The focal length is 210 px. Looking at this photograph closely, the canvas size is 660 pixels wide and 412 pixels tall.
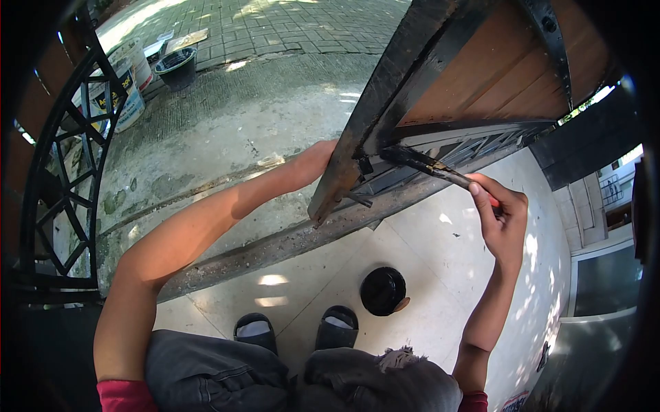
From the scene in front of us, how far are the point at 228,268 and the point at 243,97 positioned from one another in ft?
2.63

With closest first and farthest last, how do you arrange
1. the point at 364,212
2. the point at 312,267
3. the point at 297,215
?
the point at 312,267 → the point at 297,215 → the point at 364,212

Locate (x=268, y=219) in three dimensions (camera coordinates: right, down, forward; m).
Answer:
(-0.174, 0.026, 0.622)

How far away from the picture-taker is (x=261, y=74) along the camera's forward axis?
971 millimetres

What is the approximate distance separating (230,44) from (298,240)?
1525 mm

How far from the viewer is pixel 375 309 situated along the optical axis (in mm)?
557

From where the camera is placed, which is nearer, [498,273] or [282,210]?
[498,273]

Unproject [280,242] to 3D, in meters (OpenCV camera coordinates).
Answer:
(-0.144, 0.097, 0.651)

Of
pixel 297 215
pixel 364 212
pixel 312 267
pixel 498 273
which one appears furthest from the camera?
pixel 364 212

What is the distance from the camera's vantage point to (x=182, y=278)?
1.774 feet

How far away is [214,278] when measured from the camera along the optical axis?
57.1cm

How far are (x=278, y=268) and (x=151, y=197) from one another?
21.91 inches

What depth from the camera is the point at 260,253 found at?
24.65 inches

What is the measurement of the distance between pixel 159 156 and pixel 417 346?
127.1cm

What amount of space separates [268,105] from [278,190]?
0.77 m

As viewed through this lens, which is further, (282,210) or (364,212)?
(364,212)

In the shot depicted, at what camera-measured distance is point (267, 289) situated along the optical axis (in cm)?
54.4

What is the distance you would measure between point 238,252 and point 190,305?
0.746ft

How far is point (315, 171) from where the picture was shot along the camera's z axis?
302 mm

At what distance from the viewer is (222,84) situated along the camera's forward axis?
91.4 centimetres

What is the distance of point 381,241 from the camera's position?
651 mm

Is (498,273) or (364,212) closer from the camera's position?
(498,273)

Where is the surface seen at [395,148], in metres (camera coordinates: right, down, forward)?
(0.091, -0.083, 0.260)
